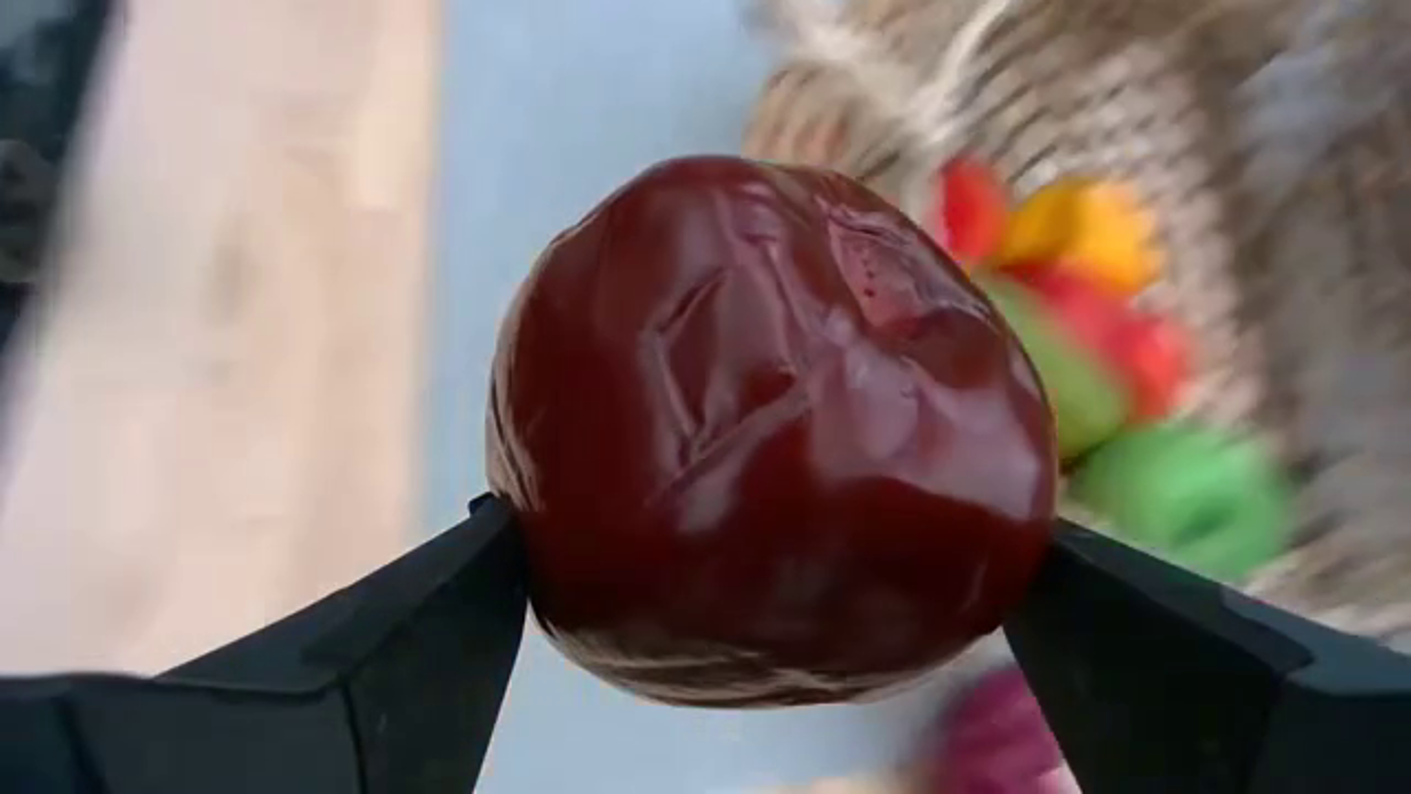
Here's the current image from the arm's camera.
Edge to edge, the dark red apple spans 0.07 m.
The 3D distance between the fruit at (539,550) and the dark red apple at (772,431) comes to 0.04 m.
